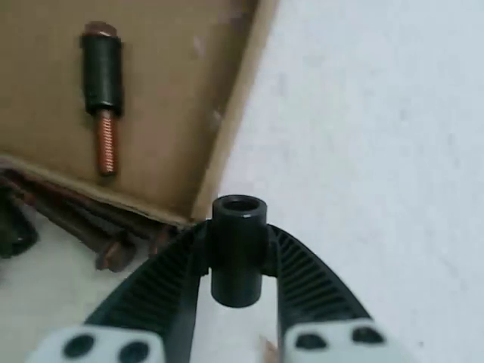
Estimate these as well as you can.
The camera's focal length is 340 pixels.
Next: overall length of the short black cylindrical sleeve at (238, 265). [cm] -> 4.0 centimetres.
Quick one: is the short black cylindrical sleeve at (238, 265) under 4 centimetres wide? (Y/N) -> Y.
What's the distance to the short black cylindrical sleeve at (238, 265) from the camera position? [cm] -> 11.8 centimetres.
